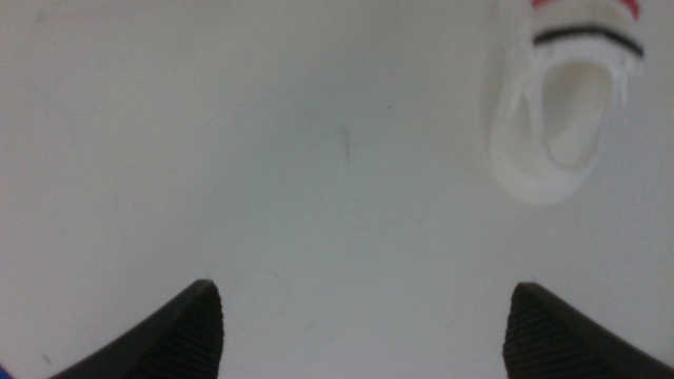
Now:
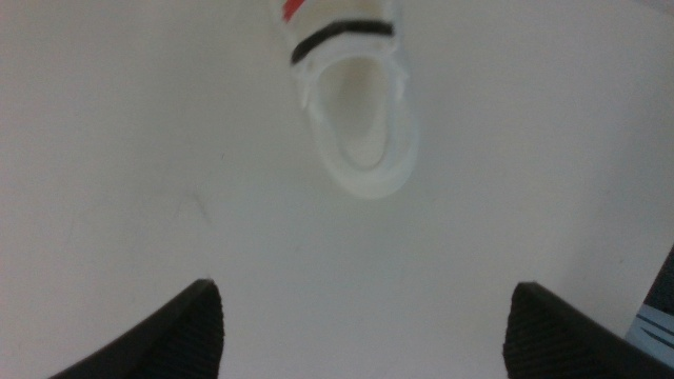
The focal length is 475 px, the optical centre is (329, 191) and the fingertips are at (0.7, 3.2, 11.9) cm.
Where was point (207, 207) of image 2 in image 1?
[353, 148]
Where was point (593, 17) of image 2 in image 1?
out of view
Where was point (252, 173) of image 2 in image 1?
[411, 133]
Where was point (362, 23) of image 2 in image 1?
[618, 36]
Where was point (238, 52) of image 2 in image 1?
[450, 19]
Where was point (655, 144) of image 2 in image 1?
out of view
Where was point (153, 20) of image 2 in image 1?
out of view
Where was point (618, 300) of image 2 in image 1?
out of view
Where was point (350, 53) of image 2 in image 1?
[595, 56]
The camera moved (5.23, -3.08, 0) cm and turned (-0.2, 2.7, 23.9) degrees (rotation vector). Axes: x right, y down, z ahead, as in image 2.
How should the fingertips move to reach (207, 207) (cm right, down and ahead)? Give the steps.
Match in image 1: (353, 148)
Lens distortion: small
Without the rotation = (353, 148) rotated by (0.2, -2.7, -23.9) degrees = (311, 145)
Disparity in x = 311 − 207 = 104 px
Pixels from centre = 311 − 329 = -18 px
Depth = (focal length × move right − pixels from centre × move ahead) / disparity = (475 × 5.23 − (-18) × 0) / 104 = (2484.25 − 0) / 104 = 2484.25 / 104 = 23.9 cm
Right of the camera = (x − centre x) × depth / focal length = (207 − 329) × 23.9 / 475 = -6.1 cm
Down from the camera = (y − centre y) × depth / focal length = (207 − 191) × 23.9 / 475 = 0.8 cm
Offset = (right, down, depth) − fingertips = (-6.1, 0.8, 23.9) − (0.7, 3.2, 11.9) = (-6.8, -2.4, 12.0) cm
Between the fingers? no
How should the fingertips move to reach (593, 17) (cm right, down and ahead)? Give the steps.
Match in image 1: out of view, so can't triangulate
Estimated depth ≈ 20.8 cm
Right of the camera = (x − centre x) × depth / focal length = (593 − 329) × 20.8 / 475 = 11.6 cm
Down from the camera = (y − centre y) × depth / focal length = (17 − 191) × 20.8 / 475 = -7.6 cm
Offset = (right, down, depth) − fingertips = (11.6, -7.6, 20.8) − (0.7, 3.2, 11.9) = (10.9, -10.8, 8.9) cm
Between the fingers? no
